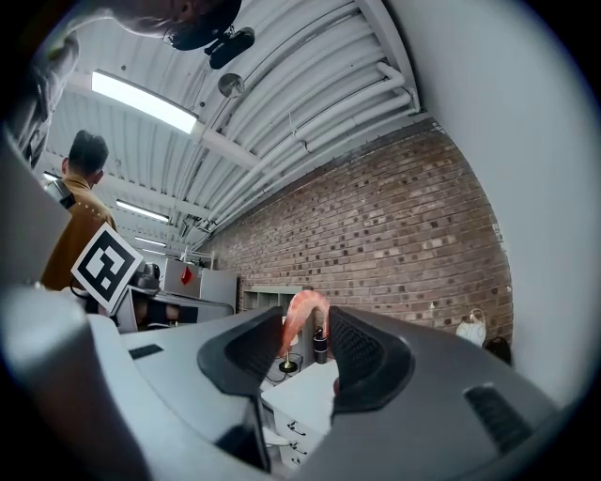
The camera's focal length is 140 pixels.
- closer to camera: the surface at <423, 294> or the surface at <396, 169>?
- The surface at <423, 294>.
- closer to camera: the surface at <196, 198> or the surface at <251, 120>?
- The surface at <251, 120>.
- closer to camera: the surface at <399, 187> or the surface at <312, 145>?
- The surface at <399, 187>.
